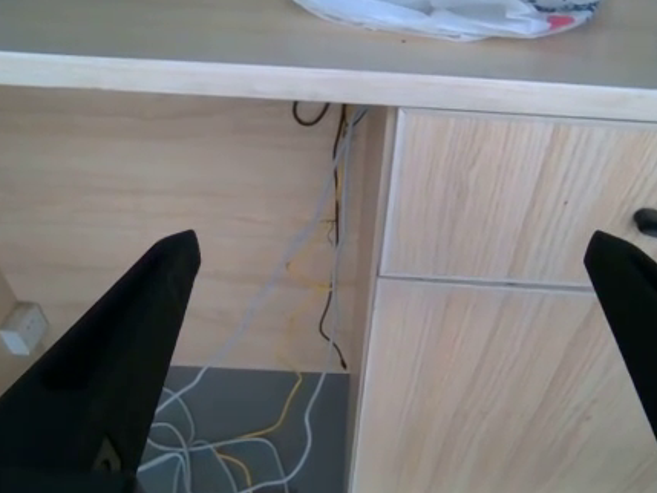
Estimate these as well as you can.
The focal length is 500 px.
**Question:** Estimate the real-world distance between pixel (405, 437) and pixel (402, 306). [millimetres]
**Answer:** Around 193 millimetres

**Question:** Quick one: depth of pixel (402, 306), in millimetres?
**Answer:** Around 386 millimetres

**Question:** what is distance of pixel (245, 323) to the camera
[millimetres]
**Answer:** Around 1141 millimetres

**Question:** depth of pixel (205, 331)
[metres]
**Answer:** Around 1.167 metres

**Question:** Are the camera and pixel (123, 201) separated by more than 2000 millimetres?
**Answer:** Nope

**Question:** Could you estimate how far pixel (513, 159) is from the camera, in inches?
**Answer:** Around 11.8 inches

